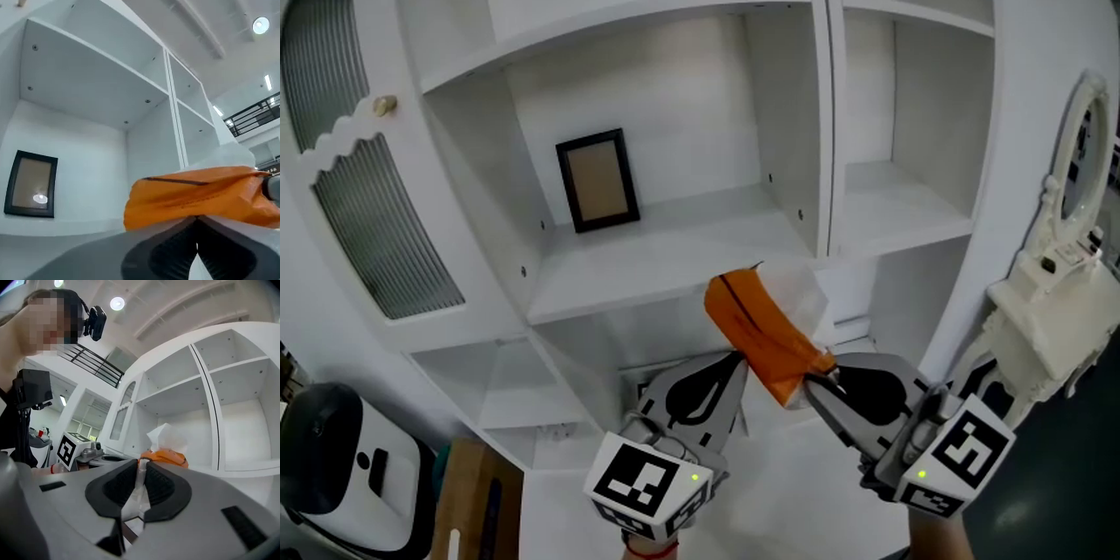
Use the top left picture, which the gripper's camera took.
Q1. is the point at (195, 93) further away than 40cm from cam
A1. yes

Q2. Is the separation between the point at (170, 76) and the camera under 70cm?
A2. yes

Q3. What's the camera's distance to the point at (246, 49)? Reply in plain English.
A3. The distance between the lens and the point at (246, 49) is 287.1cm.

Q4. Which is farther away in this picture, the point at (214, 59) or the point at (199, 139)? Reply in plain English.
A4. Measured from the camera, the farther of the point at (214, 59) and the point at (199, 139) is the point at (214, 59).

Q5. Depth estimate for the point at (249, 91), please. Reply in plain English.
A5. From the viewpoint of this photo, the point at (249, 91) is 369.4cm away.

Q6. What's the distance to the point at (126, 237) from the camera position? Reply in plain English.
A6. The distance from the camera to the point at (126, 237) comes out to 7.5cm.

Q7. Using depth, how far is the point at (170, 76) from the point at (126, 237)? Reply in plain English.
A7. The Euclidean distance from the point at (170, 76) to the point at (126, 237) measures 48.3cm.

